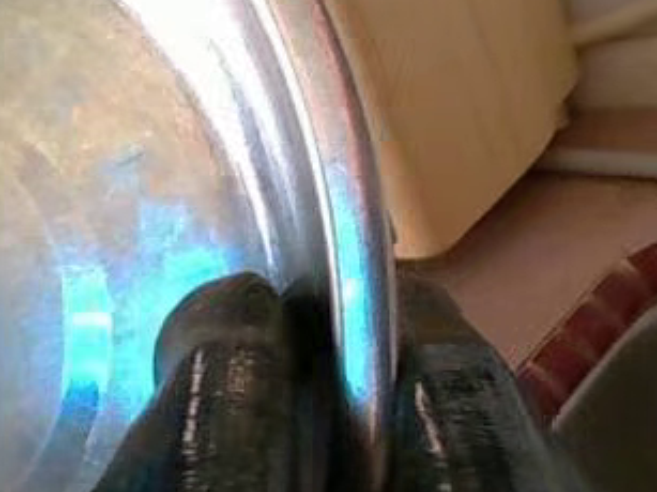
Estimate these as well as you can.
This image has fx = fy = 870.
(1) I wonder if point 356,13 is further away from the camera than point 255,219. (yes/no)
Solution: yes
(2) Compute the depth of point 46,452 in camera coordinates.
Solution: 4.7 inches
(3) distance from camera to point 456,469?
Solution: 2.5 inches
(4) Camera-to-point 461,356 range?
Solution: 2.8 inches
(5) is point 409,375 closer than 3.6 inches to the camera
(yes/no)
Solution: yes
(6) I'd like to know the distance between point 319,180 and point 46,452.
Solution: 2.7 inches
